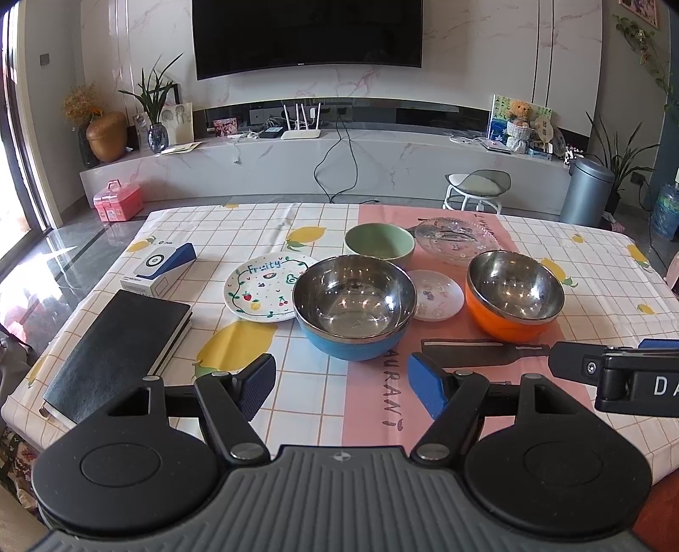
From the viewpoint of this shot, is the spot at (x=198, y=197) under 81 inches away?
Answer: yes
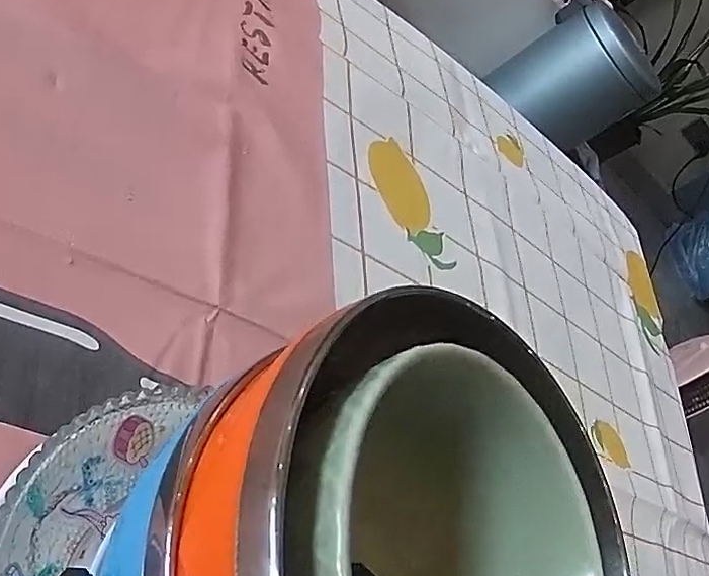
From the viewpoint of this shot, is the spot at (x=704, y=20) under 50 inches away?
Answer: no
